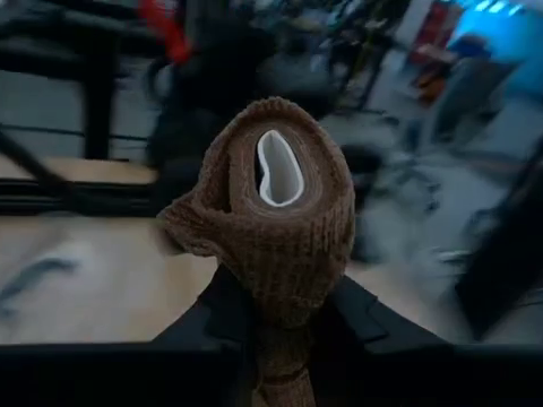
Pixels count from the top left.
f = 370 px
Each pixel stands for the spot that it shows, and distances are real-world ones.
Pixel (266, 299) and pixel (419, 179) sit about ten feet from each other.
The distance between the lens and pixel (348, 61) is fourteen feet.
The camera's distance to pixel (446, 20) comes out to fifteen feet.
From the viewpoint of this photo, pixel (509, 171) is thirteen feet away.
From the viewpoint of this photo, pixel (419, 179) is ten feet away.
